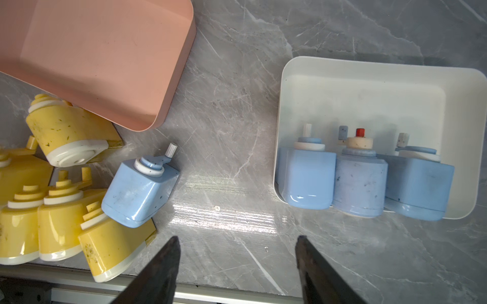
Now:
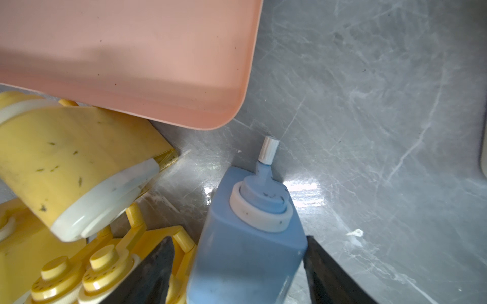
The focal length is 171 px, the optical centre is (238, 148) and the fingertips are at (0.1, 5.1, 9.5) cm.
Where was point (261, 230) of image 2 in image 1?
[141, 172]
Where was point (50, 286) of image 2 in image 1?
[26, 194]
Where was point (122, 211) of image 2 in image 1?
[81, 160]
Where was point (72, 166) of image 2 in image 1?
[66, 131]
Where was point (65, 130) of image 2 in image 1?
[67, 116]
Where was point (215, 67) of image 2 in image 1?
[154, 103]
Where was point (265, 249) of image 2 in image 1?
[140, 180]
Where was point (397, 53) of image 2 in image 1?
[239, 117]
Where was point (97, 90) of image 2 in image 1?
[86, 99]
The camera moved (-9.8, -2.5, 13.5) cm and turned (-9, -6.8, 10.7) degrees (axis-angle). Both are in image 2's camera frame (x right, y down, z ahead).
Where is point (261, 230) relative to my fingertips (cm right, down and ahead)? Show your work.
Same point in image 1: (141, 172)
Lens distortion: small
Corrected for the turn = (141, 172) rotated by (9, 6.8, -10.7) degrees = (171, 159)
Disparity in x = 171 − 261 = -90 px
Pixels from centre = 171 − 238 = -67 px
Depth = (focal length × move right − pixels from centre × move ahead) / disparity = (171 × (-9.8) − (-67) × 13.5) / (-90) = (-1675.8 − (-904.5)) / (-90) = -771.3 / (-90) = 8.6 cm
Right of the camera ≈ 1.2 cm
Down from the camera ≈ 3.9 cm
From the fingertips = (right, down, depth) − fingertips = (1.2, 3.9, 8.6) − (0.1, 5.1, 9.5) = (1.1, -1.2, -0.9) cm
Between the fingers? maybe
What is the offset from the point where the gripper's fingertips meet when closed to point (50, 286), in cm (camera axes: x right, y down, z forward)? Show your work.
Same point in image 1: (26, 194)
Lens distortion: small
Corrected for the turn = (26, 194) rotated by (9, 6.8, -10.7) degrees = (86, 193)
Disparity in y = 193 − 286 = -93 px
Pixels from centre = 193 − 148 = 45 px
Depth = (focal length × move down − pixels from centre × move ahead) / disparity = (171 × (-2.5) − 45 × 13.5) / (-93) = (-427.5 − 607.5) / (-93) = -1035 / (-93) = 11.1 cm
Right of the camera ≈ -12.3 cm
Down from the camera ≈ 8.4 cm
From the fingertips = (right, down, depth) − fingertips = (-12.3, 8.4, 11.1) − (0.1, 5.1, 9.5) = (-12.4, 3.3, 1.6) cm
Between the fingers? no
